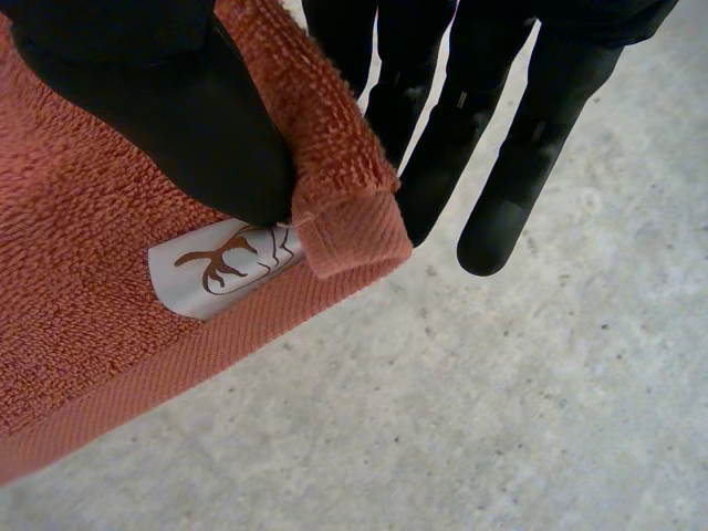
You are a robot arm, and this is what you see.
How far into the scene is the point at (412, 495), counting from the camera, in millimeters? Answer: around 537 mm
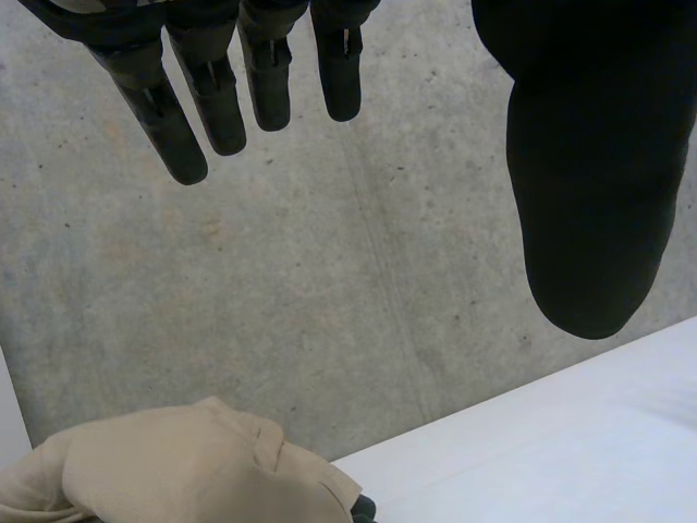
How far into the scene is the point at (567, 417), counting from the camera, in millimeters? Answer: around 588 mm
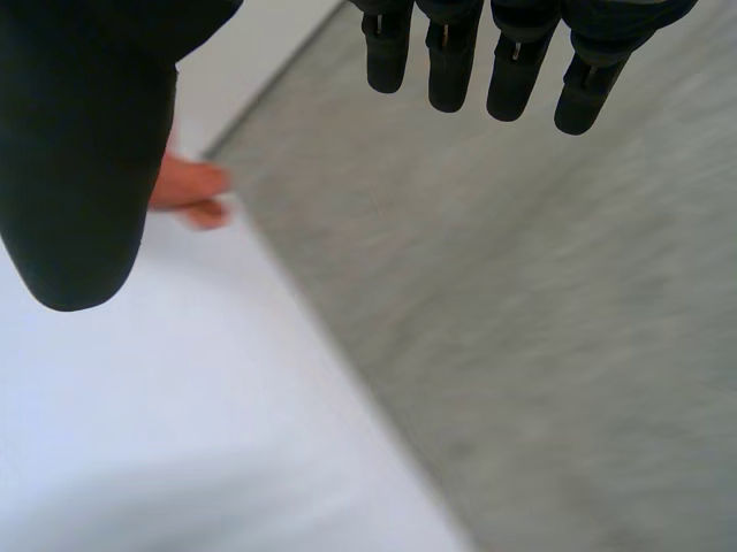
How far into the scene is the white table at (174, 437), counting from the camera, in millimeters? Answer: around 378 mm
